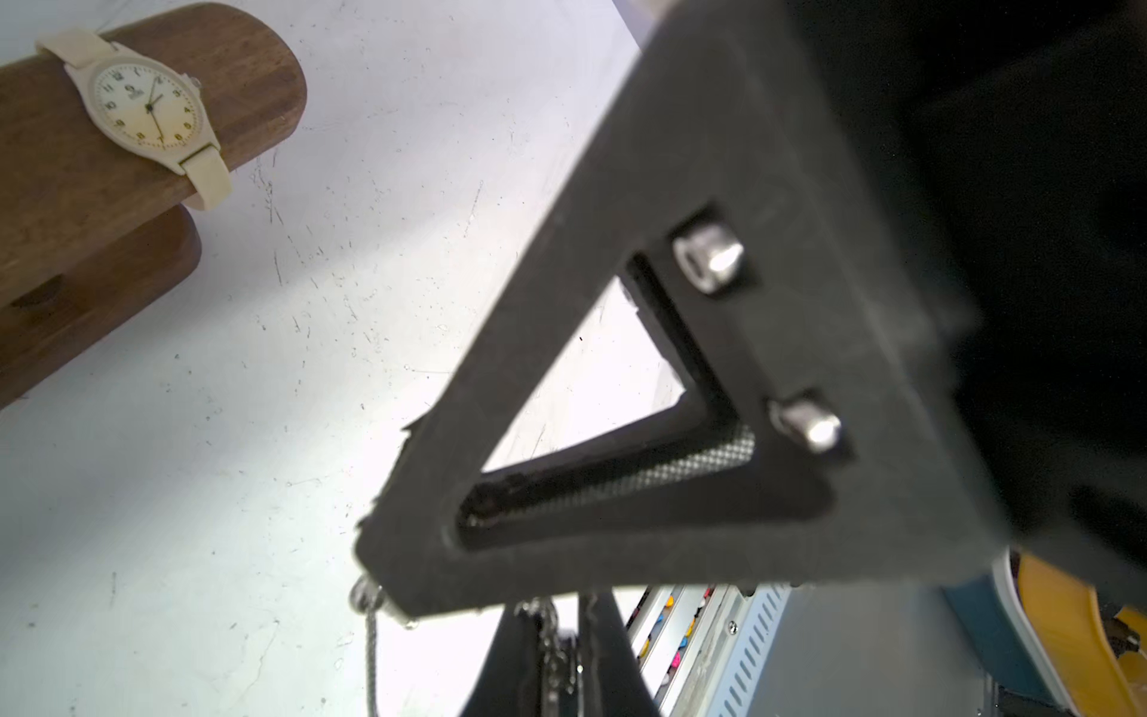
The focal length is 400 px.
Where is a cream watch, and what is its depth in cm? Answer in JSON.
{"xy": [141, 100], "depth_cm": 14.4}
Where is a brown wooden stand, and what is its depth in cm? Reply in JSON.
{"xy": [97, 230], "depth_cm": 14.3}
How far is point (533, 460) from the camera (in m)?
0.081
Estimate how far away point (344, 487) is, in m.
0.226
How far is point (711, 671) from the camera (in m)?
0.330
